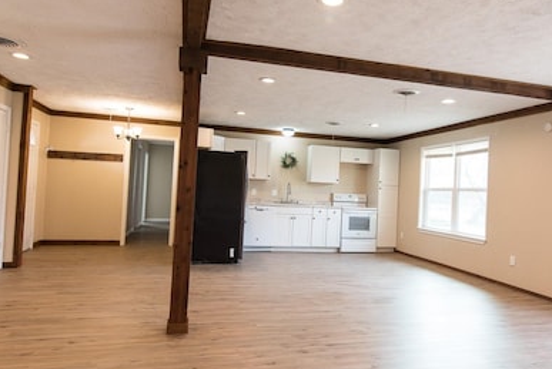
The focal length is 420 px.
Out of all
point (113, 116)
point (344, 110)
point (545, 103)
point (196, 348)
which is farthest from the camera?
point (113, 116)

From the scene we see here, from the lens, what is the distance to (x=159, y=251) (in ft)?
24.7

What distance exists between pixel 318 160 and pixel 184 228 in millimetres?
5135

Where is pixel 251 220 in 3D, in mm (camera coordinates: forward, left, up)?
(7808, 410, -651)

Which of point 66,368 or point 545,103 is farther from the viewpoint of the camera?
point 545,103

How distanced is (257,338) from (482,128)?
4.67 metres

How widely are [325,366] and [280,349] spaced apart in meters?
0.43

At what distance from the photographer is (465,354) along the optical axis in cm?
313

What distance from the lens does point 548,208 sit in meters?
4.83

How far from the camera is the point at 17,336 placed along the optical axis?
3370mm

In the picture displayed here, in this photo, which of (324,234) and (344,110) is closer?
(344,110)

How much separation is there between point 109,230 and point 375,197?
200 inches

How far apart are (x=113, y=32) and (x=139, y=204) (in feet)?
28.0

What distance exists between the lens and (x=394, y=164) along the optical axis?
839cm

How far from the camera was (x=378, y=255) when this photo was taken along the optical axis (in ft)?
25.9

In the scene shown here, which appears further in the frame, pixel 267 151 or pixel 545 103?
pixel 267 151

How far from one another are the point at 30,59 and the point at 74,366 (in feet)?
10.4

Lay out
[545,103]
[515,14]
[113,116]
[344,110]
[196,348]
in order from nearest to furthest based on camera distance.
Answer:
[515,14]
[196,348]
[545,103]
[344,110]
[113,116]

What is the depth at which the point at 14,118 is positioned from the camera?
5805 millimetres

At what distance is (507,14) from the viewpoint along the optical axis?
2544 millimetres

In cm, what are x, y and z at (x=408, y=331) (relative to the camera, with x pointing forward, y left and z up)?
(364, -118, -130)

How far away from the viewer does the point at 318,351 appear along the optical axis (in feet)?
10.4

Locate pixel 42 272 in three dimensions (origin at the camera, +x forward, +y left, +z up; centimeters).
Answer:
(555, 287, -110)
